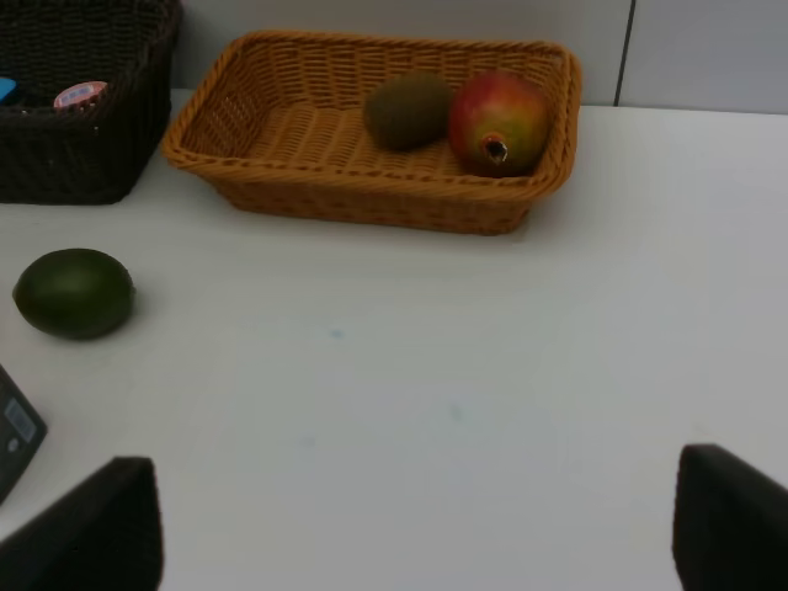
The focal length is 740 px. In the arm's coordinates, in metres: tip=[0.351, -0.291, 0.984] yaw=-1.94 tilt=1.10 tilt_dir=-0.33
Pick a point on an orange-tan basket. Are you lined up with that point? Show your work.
Orange-tan basket: at (368, 203)
Where the gripper would land if lowered vertically: below the image
Gap right in the image ≈ -0.040 m
Gap up in the image ≈ 0.356 m
Image right, in the arm's axes = (cos(yaw), sin(yaw)) = (cos(-1.94), sin(-1.94)) = (-0.361, -0.933)
Image up, in the arm's axes = (-sin(yaw), cos(yaw)) = (0.933, -0.361)
Move = gap right * image right + gap up * image up = -0.040 * (-0.361, -0.933) + 0.356 * (0.933, -0.361) = (0.347, -0.091) m
Goal = tip + move = (0.351, -0.291) + (0.347, -0.091) = (0.698, -0.382) m
Distance to move = sqrt(0.347^2 + (-0.091)^2) = 0.359 m
Lined up (within 0.02 m)? 0.359 >= 0.02, so no
